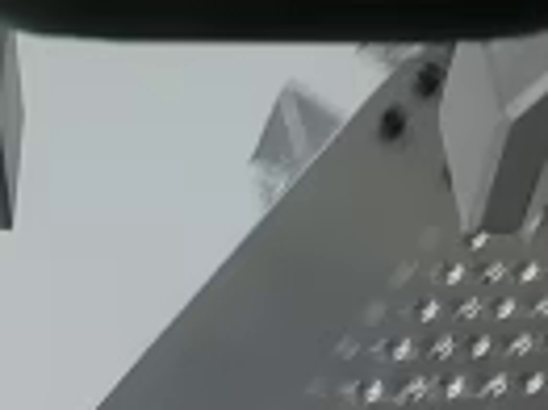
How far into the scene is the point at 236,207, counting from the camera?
44.6 cm
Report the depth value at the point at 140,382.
39.3 cm
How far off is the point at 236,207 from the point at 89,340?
7.8 cm
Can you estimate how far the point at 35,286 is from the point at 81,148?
6.1 cm
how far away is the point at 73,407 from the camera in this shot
38.3 cm
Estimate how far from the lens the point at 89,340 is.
39.8 cm
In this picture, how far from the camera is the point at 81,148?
44.5 cm
